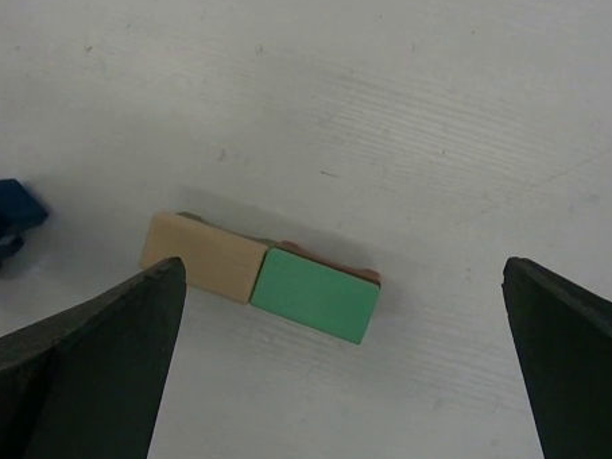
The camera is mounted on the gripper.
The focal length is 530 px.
Keeping the tan block at pixel [223, 261] visible while masking the green block at pixel [333, 301], from which side of the image should a card slide in: right or left?

right

Which would a vertical shutter slit moving right-to-left across the frame expose first, the green block at pixel [333, 301] or the tan block at pixel [223, 261]?

the green block

